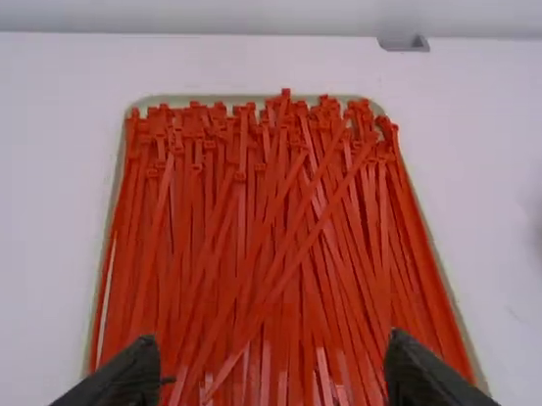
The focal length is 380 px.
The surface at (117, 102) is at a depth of 394 millimeters.
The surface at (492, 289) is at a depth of 305 millimeters.
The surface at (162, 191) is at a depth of 314 millimeters.
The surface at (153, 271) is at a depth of 281 millimeters.
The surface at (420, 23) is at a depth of 523 millimeters.
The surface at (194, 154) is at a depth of 338 millimeters.
